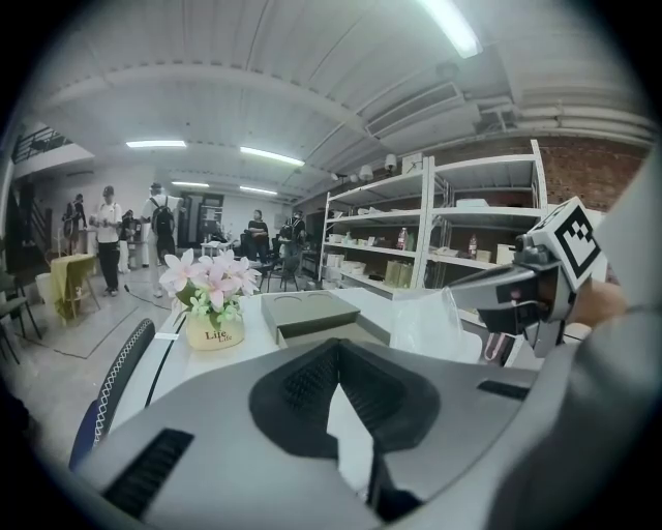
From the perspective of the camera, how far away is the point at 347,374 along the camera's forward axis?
9.4 centimetres

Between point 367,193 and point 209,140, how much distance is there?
10.699 ft

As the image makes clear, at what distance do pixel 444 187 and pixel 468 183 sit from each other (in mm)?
351

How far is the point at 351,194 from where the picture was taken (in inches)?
91.95

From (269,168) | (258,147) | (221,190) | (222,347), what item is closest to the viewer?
(222,347)

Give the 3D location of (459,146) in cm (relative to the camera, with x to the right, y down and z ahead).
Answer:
(169.6, -158.5, 143.7)

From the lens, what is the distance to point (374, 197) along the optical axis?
237.6cm

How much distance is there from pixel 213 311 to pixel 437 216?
1.749 m

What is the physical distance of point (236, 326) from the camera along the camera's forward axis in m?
0.278

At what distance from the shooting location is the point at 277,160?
3.164 meters

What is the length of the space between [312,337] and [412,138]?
260.0 centimetres

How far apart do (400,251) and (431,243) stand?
0.610 meters

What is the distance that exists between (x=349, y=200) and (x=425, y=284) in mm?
1944

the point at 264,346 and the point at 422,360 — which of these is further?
the point at 264,346

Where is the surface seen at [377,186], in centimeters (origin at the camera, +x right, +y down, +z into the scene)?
(59.0, -104.4, 192.2)

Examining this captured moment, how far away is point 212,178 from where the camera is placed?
11.931 feet

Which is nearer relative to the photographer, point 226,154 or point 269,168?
point 226,154

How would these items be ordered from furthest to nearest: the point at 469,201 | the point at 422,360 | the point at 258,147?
1. the point at 258,147
2. the point at 469,201
3. the point at 422,360

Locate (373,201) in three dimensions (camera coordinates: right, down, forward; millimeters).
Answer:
(723, -1120, 2594)

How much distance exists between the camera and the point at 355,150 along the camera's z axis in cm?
258.9

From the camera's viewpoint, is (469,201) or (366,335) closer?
(366,335)

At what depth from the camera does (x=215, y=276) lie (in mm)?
214

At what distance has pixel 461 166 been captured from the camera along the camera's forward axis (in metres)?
1.016
